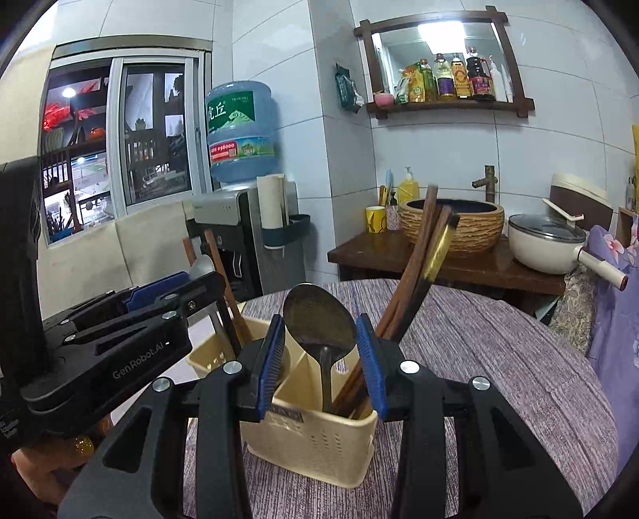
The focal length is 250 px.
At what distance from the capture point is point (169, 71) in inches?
27.89

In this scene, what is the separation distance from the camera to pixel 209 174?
98.0 cm

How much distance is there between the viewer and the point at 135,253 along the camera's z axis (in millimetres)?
732

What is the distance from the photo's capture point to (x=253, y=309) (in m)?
0.517

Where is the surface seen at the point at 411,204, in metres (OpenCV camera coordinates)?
(0.346, -0.204, 0.870)

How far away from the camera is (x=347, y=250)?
85.9 cm

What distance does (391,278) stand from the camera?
2.533 feet

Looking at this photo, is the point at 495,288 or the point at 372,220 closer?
the point at 495,288

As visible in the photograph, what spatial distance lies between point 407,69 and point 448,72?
18.3 centimetres

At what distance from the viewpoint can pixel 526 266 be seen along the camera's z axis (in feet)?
1.721

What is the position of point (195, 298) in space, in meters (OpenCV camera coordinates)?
(-0.069, 0.022, 0.123)

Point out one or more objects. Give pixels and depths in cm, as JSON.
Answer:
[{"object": "dark tarnished spoon", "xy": [320, 319], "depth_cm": 12.2}]

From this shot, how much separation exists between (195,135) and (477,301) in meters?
1.173

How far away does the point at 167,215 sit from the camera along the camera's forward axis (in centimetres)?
83.0

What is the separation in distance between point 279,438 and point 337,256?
0.716m

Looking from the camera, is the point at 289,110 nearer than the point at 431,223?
No

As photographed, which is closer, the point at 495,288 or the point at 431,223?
the point at 431,223

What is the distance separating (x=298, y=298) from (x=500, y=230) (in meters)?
0.768
